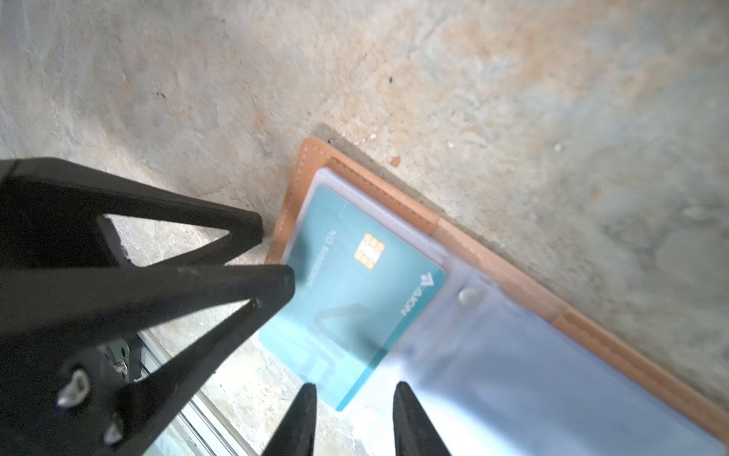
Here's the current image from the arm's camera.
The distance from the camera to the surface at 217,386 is 18 cm.
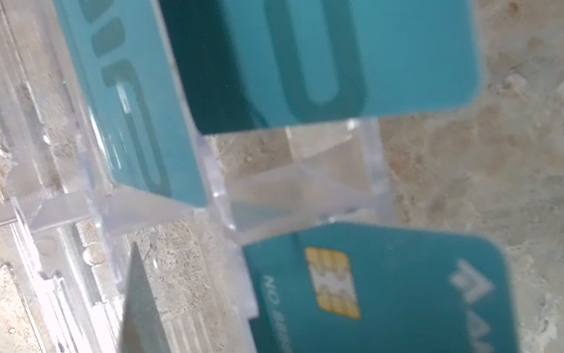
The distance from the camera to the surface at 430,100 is 6 cm.
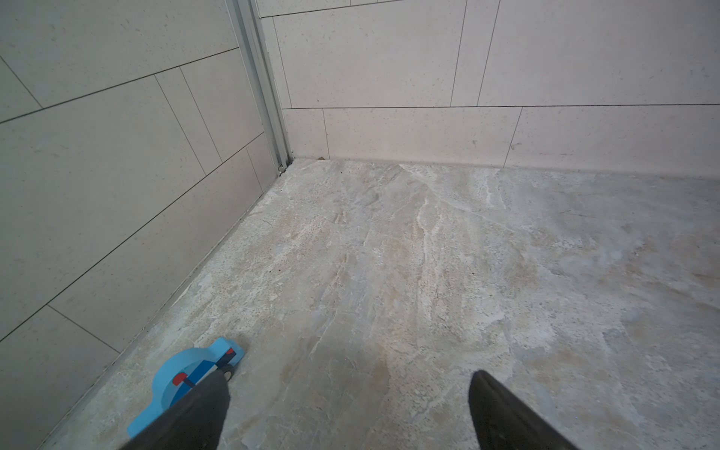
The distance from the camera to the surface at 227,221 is 39 cm.
